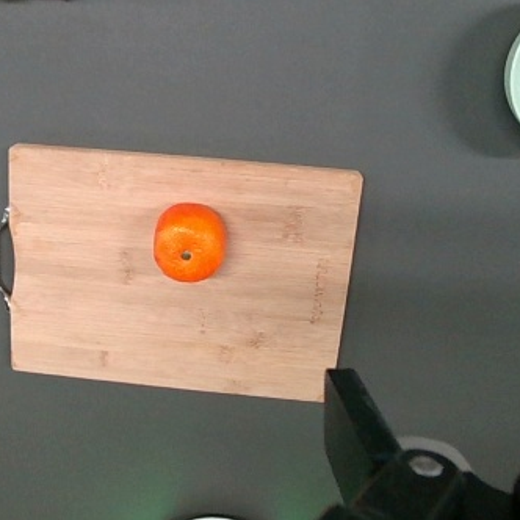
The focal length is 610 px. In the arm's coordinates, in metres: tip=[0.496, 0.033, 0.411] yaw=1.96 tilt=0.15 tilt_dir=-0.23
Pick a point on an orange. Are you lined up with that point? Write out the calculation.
Orange: pixel (188, 248)
Spot straight below the gripper: (216, 151)
Offset right in the picture: about -0.021 m
Offset up in the picture: about -0.073 m
Picture right, in the arm's axes = (cos(yaw), sin(yaw)) = (cos(1.96), sin(1.96)) = (-0.379, 0.925)
Picture up, in the arm's axes = (-sin(yaw), cos(yaw)) = (-0.925, -0.379)
Move = offset right * picture right + offset up * picture up = -0.021 * (-0.379, 0.925) + (-0.073) * (-0.925, -0.379) = (0.075, 0.008) m
Goal = tip + move = (0.496, 0.033) + (0.075, 0.008) = (0.571, 0.041) m
Distance to move = sqrt(0.075^2 + 0.008^2) = 0.075 m
Lined up (within 0.02 m)? 0.075 >= 0.02, so no
